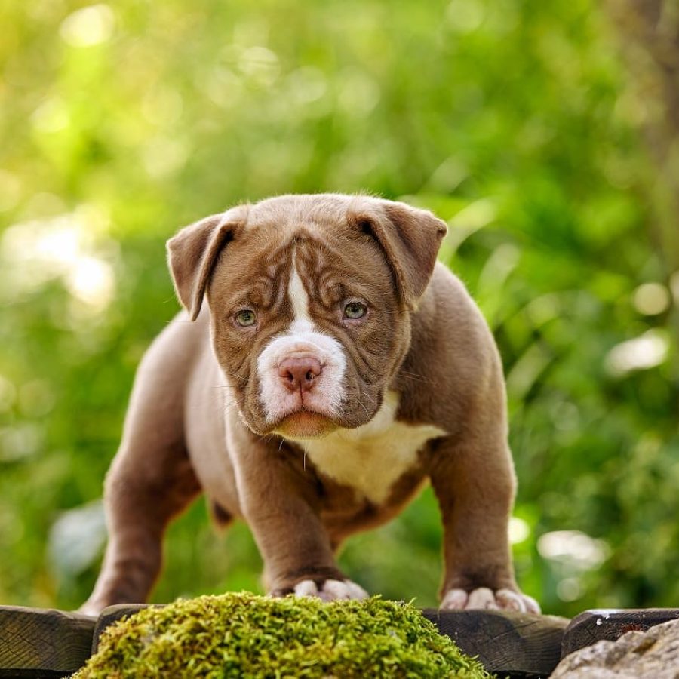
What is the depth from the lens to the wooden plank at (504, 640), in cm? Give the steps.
Edge pixels: (422, 613), (567, 626)
Physical size across the line of sight ~ 38.6 cm
Size in the image = sqrt((567 - 422)**2 + (626 - 613)**2) = 146 px
Focal length ~ 1260 px
Distance = focal length * physical size / size in the image = 1260 * 38.6 / 146 = 333.1 cm
